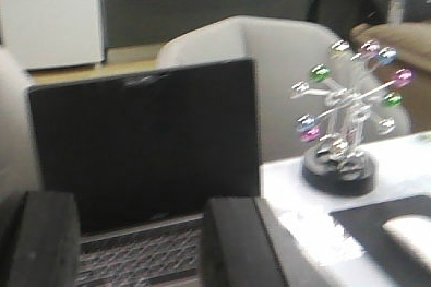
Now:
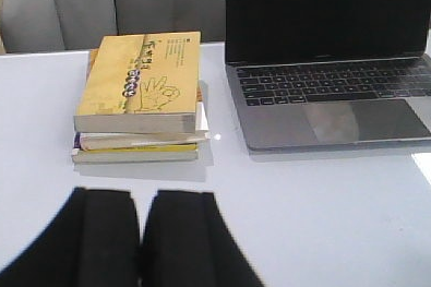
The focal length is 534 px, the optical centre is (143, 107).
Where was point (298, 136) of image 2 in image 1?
out of view
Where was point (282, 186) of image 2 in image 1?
out of view
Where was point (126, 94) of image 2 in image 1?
out of view
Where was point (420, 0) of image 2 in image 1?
[247, 145]
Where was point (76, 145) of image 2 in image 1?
out of view
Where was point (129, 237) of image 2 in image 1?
on the gripper
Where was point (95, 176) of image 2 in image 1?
out of view
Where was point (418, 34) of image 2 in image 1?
[252, 179]
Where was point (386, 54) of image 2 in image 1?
hidden
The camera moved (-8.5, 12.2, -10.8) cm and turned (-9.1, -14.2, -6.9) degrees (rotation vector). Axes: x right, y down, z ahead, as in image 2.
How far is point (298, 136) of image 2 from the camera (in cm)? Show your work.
In image 1: out of view, so can't triangulate
Depth by eye ≈ 66.0 cm
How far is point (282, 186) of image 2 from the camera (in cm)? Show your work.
In image 1: out of view, so can't triangulate
Depth by eye ≈ 60.0 cm
